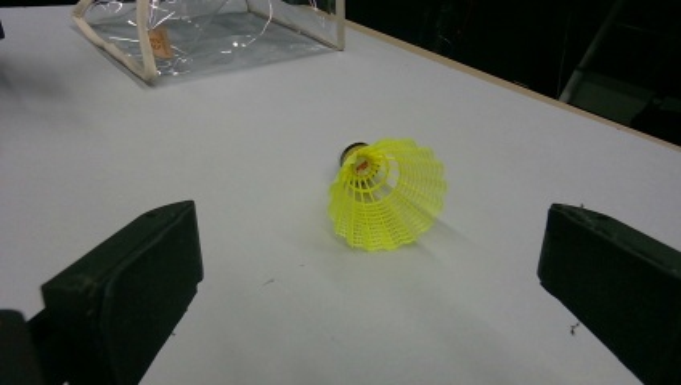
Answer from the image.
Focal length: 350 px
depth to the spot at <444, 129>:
31.8 centimeters
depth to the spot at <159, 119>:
27.7 centimeters
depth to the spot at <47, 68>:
32.4 centimeters
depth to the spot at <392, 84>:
38.8 centimeters
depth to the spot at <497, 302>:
17.8 centimeters
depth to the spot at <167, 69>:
33.4 centimeters
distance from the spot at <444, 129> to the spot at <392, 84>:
10.1 centimeters
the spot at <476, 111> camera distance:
35.6 centimeters
